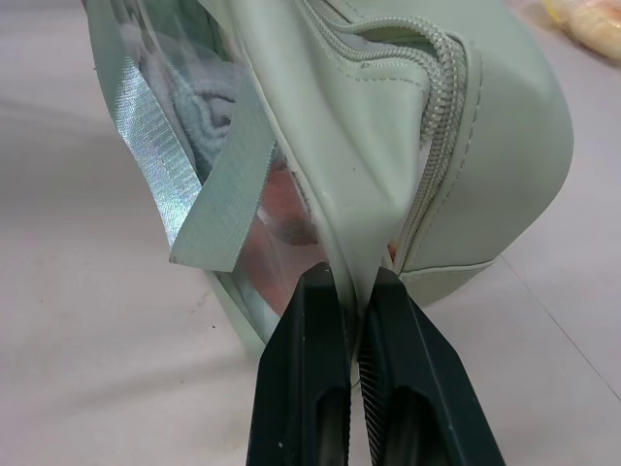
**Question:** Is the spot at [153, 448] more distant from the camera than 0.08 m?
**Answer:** Yes

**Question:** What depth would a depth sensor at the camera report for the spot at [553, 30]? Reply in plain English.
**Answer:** The spot at [553, 30] sits about 0.47 m away.

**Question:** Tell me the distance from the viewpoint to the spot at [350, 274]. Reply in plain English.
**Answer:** I'd estimate 0.07 m.

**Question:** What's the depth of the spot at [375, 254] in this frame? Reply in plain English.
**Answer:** 0.08 m.

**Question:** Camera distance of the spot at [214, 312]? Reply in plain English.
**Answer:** About 0.19 m.

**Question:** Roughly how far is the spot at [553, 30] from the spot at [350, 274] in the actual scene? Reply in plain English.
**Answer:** It comes to 0.56 m.

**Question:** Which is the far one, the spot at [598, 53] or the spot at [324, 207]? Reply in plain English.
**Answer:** The spot at [598, 53].

